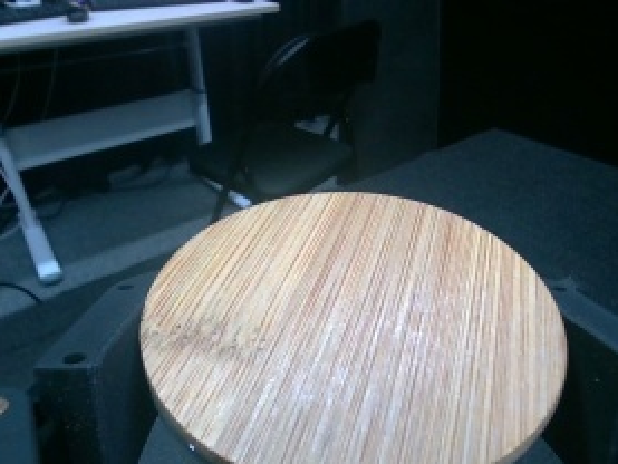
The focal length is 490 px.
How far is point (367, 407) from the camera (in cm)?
6.5
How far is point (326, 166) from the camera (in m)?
1.174
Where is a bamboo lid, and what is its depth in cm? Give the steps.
Pixel: (351, 340)
Edges: (143, 363), (565, 363)
Size in the image = 565 - 143 = 422 px
Physical size ≈ 6.2 cm
Depth = focal length · physical size / size in the image = 490 · 6.2 / 422 = 7.2 cm
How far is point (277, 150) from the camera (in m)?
1.232
